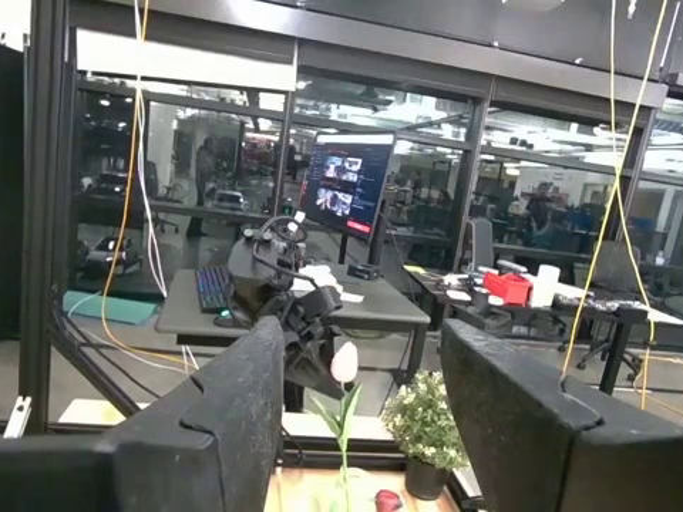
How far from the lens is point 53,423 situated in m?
0.804

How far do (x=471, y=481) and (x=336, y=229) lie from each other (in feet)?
2.790

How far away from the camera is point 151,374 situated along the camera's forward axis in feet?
9.121

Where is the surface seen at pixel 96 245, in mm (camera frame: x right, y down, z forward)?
(-1898, -83, 3487)

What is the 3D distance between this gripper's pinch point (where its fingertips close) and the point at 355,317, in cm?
121.0

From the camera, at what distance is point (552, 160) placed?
380.5 centimetres

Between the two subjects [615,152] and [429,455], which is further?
[615,152]

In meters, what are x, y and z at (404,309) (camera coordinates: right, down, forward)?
(0.194, 0.164, 1.435)

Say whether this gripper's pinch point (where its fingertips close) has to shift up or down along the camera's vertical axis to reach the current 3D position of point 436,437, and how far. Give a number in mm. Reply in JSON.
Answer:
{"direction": "down", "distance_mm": 266}

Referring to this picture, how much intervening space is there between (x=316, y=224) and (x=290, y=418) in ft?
2.558

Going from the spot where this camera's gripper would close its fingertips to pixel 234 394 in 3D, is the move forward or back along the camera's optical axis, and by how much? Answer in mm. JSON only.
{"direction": "back", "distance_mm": 41}

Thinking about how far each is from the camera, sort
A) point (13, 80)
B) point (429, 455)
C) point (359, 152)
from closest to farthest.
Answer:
point (429, 455) → point (359, 152) → point (13, 80)

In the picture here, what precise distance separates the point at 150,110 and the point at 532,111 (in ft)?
9.706

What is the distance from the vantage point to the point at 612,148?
12.670 ft

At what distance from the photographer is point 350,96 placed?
351.8 cm

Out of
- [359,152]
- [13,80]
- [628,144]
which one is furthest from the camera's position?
[628,144]

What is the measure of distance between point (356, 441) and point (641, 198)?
4363 millimetres

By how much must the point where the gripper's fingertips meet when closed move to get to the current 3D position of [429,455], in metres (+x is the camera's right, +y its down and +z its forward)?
(0.130, 0.295, 0.616)

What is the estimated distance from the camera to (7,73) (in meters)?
2.420

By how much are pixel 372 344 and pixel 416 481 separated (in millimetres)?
2921

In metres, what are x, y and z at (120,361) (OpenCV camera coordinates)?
(-1.410, 0.675, 2.878)

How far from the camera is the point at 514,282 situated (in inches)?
100.80

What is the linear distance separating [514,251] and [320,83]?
2.071 meters

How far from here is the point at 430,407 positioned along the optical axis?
0.748 metres

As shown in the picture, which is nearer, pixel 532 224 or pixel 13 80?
pixel 13 80

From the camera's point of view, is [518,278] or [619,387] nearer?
[518,278]

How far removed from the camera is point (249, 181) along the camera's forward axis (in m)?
3.592
